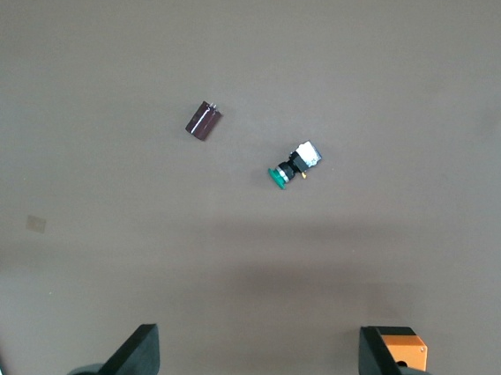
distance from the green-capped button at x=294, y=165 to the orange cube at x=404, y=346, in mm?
319
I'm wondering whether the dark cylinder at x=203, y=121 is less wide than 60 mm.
Yep
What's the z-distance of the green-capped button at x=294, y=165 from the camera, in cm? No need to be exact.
51
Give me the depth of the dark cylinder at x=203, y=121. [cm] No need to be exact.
50
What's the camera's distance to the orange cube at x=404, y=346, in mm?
513
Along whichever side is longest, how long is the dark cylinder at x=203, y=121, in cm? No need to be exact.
5
